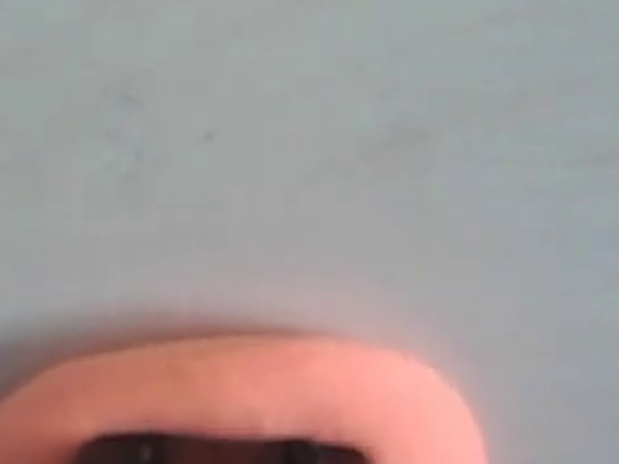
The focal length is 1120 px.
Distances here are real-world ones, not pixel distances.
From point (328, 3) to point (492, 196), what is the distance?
0.082ft

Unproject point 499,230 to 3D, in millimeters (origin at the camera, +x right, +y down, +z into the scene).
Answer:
(18, 0, 111)

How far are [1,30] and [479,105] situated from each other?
1.77 inches

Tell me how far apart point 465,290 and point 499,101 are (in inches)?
0.78

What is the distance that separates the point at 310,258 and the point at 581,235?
2.6 cm

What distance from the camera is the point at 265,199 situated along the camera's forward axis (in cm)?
10.9

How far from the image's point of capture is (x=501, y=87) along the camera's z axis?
0.106 m

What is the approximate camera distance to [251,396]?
0.110 meters

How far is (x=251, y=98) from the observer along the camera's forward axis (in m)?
0.105

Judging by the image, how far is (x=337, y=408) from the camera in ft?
0.366

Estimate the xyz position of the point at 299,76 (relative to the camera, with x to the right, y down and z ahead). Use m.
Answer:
(-0.001, -0.015, 0.104)

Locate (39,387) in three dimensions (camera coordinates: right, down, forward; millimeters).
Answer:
(-27, 16, 113)

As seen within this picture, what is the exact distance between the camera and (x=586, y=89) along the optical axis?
10.6cm

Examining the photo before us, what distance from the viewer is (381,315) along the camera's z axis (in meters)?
0.115

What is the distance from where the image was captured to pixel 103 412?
111 millimetres

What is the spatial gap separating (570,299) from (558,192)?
0.012 m

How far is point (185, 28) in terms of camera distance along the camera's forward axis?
0.102 metres
